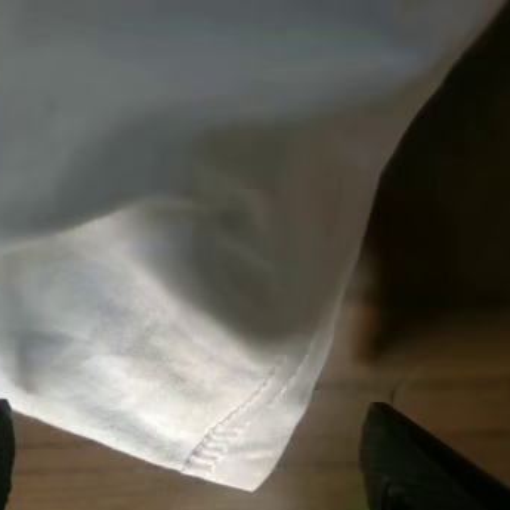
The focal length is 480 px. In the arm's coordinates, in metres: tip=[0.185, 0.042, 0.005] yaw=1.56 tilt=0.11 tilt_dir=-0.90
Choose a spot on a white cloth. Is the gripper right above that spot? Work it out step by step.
White cloth: at (49, 184)
Where the gripper would land: (195, 370)
Offset right in the picture: about -0.029 m
Offset up in the picture: about 0.044 m
Picture right, in the arm's axes = (cos(yaw), sin(yaw)) = (cos(1.56), sin(1.56)) = (0.011, 1.000)
Picture up, in the arm's axes = (-sin(yaw), cos(yaw)) = (-1.000, 0.011)
Move = offset right * picture right + offset up * picture up = -0.029 * (0.011, 1.000) + 0.044 * (-1.000, 0.011) = (-0.044, -0.029) m
New position = tip + move = (0.185, 0.042) + (-0.044, -0.029) = (0.141, 0.013) m
Distance to move = sqrt((-0.044)^2 + (-0.029)^2) = 0.053 m
Lined up (within 0.02 m)? 0.053 >= 0.02, so no
